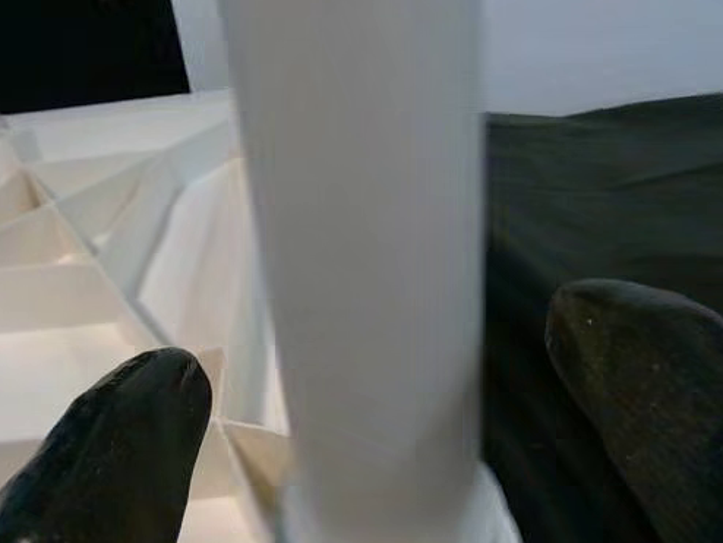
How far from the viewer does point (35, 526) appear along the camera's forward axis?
57 millimetres

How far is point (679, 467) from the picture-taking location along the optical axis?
0.070 m

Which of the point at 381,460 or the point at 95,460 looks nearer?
the point at 95,460

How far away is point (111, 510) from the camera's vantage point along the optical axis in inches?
2.56

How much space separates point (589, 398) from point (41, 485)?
75 millimetres

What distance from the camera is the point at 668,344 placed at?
0.076 meters

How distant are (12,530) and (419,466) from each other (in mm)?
68

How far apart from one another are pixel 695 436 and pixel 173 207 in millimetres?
326

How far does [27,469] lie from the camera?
0.208 ft

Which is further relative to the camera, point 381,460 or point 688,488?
point 381,460

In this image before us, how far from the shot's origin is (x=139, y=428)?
0.074m

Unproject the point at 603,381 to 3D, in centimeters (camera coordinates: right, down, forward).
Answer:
(3.4, 1.6, 8.6)

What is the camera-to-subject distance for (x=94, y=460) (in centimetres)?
6.5

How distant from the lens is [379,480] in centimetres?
10.8

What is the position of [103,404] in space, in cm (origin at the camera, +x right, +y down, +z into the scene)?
(-3.2, 1.6, 7.1)

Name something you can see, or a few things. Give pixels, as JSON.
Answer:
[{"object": "leg", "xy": [366, 218]}]

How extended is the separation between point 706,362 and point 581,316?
0.024 metres
